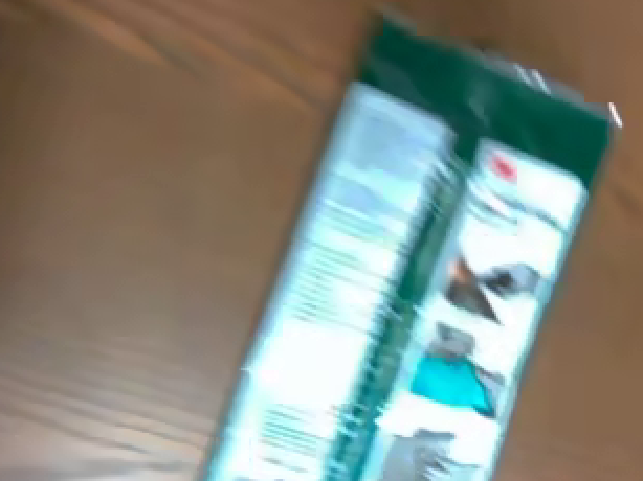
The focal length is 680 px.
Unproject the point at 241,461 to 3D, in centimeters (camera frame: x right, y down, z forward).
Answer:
(-3.6, 10.4, 32.7)

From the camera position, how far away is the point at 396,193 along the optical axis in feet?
1.103

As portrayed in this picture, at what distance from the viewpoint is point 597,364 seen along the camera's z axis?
0.353m

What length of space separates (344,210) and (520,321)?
0.350ft

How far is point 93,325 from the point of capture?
338 millimetres

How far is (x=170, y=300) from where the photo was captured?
0.341 metres

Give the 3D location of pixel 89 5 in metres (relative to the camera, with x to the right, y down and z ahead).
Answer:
(-0.104, -0.108, 0.345)

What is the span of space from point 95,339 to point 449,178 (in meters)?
0.183

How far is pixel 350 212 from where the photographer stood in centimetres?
33.5

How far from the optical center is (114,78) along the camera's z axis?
0.344 m

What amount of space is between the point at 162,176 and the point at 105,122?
0.114ft

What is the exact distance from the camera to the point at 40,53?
34.2 centimetres

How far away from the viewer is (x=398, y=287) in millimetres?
335

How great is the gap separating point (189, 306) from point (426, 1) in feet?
0.640

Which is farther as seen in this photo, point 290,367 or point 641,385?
point 641,385

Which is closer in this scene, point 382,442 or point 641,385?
point 382,442

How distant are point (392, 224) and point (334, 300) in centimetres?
4.7

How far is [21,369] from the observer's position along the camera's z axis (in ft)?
1.099

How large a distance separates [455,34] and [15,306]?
0.816 feet

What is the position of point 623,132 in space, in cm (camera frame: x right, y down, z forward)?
(16.7, -6.1, 36.0)
